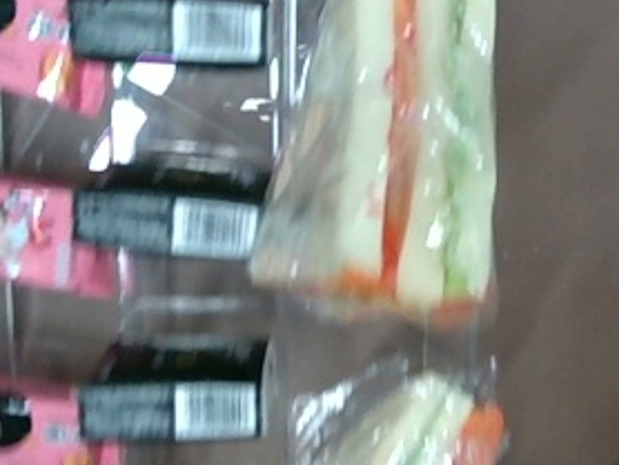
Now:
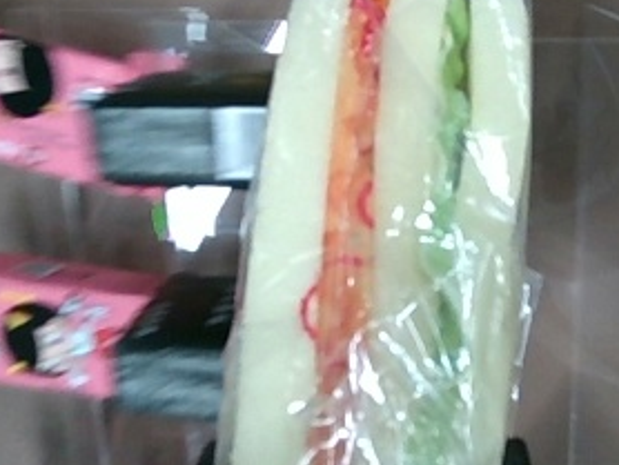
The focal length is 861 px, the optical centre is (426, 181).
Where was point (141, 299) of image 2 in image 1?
[74, 195]
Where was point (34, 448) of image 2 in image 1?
out of view
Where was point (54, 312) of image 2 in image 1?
out of view
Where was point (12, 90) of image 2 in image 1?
out of view
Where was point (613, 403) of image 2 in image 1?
hidden
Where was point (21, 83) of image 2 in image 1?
out of view
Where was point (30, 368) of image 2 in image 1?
out of view
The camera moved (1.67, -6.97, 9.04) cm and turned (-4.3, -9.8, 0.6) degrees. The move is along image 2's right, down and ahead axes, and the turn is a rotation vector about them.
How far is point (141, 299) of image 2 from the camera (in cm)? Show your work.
In image 1: (74, 195)
Lens distortion: small
With the camera's turn undone = (74, 195) rotated by (4.3, 9.8, -0.6) degrees = (236, 134)
Disparity in y = 134 − 299 = -165 px
Pixels from centre = 134 − 181 = -47 px
Depth = (focal length × move down − pixels from centre × move ahead) ÷ disparity = (861 × (-6.97) − (-47) × 9.04) ÷ (-165) = (-6001.17 − (-424.88)) ÷ (-165) = -5576.29 ÷ (-165) = 33.8 cm
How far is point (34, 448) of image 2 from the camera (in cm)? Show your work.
In image 1: out of view, so can't triangulate
Depth by eye ≈ 43.7 cm
